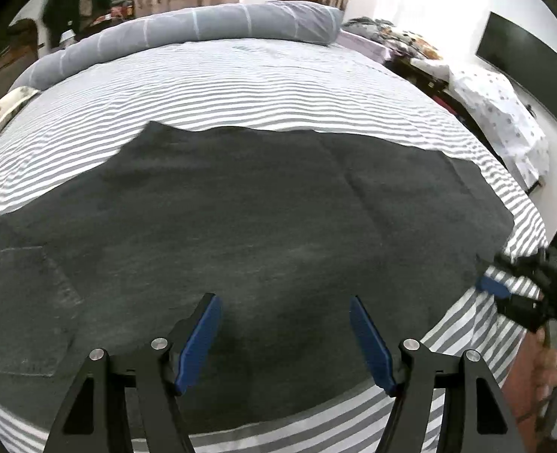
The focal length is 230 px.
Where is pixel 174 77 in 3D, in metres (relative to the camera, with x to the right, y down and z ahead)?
(-0.202, -0.289, 0.346)

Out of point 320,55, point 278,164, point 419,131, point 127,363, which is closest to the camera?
point 127,363

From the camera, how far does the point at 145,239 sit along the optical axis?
14.4cm

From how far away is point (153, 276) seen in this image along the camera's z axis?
0.427ft

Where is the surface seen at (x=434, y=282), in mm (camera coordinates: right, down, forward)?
(134, 46, 161)

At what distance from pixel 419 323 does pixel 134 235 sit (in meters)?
0.220

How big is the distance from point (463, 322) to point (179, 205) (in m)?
0.261

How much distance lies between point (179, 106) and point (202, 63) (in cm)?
24.5

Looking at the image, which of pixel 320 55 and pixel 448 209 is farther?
pixel 320 55

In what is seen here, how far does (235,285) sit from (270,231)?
0.153 ft

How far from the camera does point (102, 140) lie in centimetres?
21.7

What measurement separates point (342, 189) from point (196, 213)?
12.5cm

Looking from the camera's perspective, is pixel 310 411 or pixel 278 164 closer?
pixel 310 411

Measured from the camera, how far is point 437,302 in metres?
0.150

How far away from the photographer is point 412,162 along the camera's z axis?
0.830 feet

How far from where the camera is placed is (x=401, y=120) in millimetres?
358

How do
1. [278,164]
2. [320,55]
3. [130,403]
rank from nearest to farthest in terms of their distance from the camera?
1. [130,403]
2. [278,164]
3. [320,55]

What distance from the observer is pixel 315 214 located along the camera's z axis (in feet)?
0.590

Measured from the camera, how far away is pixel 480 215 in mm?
232

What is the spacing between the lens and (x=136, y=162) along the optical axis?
18.3 centimetres

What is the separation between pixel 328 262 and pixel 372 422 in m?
0.121

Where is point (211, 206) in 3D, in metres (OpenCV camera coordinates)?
(-0.050, -0.015, 0.169)

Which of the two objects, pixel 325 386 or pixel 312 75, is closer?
pixel 325 386
